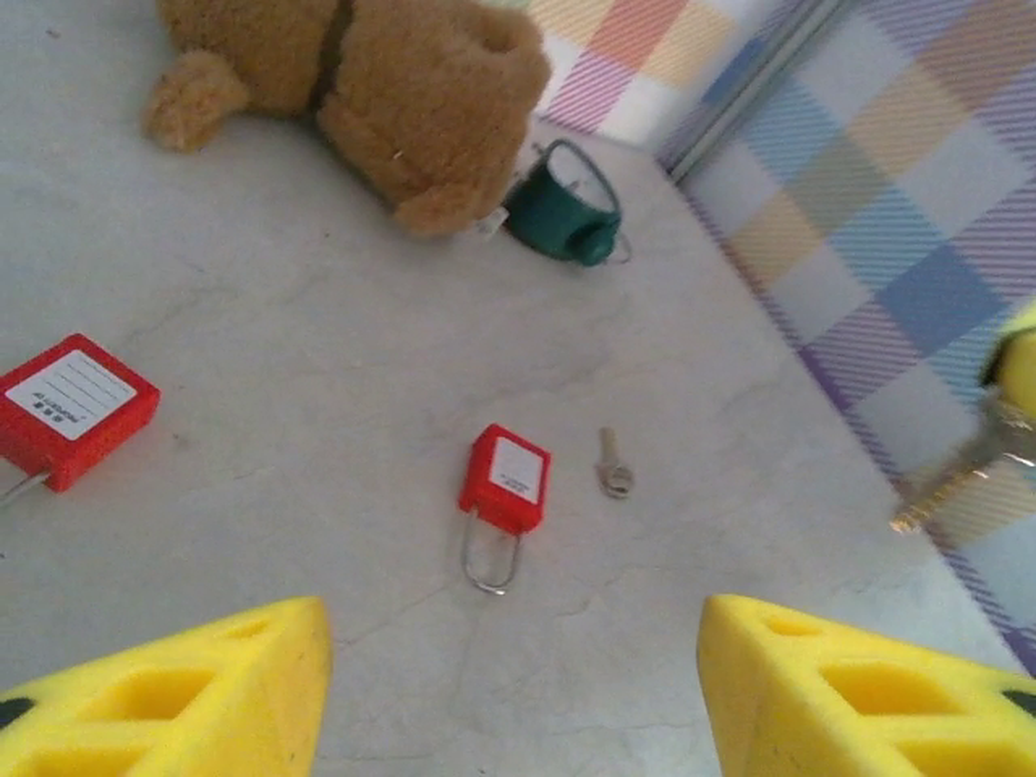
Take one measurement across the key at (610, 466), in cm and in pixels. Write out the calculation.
True size ≈ 3.8 cm
Endpoints: (600, 443), (624, 498)
Size in the image = √((624 - 600)² + (498 - 443)²) = 60 px
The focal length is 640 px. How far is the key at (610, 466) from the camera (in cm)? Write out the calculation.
Depth = focal length · true size / size in the image = 640 · 3.8 / 60 = 40.5 cm
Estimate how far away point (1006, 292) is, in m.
0.61
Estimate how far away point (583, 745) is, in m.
0.27
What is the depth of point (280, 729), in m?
0.07
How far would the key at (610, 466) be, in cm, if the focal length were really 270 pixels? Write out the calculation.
Depth = focal length · true size / size in the image = 270 · 3.8 / 60 = 17.1 cm
